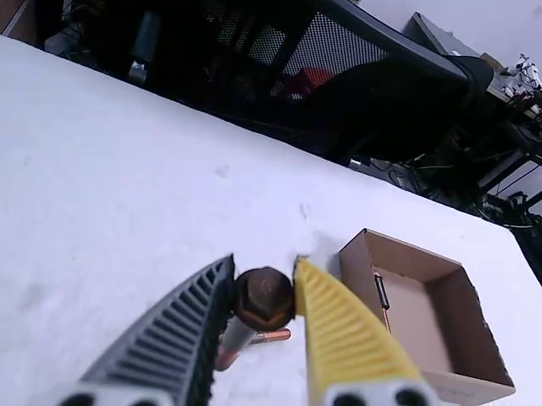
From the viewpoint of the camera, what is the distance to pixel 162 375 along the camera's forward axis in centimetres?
8.1

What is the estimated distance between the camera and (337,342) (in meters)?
0.09

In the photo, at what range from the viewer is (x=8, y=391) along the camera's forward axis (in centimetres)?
22.0

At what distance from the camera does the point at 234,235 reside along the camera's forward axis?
381 mm

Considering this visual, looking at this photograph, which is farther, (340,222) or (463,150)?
(463,150)

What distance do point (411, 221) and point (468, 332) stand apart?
0.18 m

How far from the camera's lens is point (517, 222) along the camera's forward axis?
258.4 cm

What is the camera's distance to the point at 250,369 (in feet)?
0.98

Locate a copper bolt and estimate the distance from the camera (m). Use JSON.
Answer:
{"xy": [263, 298], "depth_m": 0.113}

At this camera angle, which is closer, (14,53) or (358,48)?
(14,53)

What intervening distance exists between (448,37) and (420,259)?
2.14m

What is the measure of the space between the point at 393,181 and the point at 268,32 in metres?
1.90

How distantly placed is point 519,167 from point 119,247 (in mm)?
2538

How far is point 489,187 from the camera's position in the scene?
245.5 centimetres

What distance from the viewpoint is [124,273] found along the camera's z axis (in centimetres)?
30.1

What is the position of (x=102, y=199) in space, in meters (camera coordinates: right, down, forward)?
(-0.149, -0.004, 0.336)

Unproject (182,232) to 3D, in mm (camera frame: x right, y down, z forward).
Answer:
(-83, 26, 354)

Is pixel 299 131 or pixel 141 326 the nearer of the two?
pixel 141 326
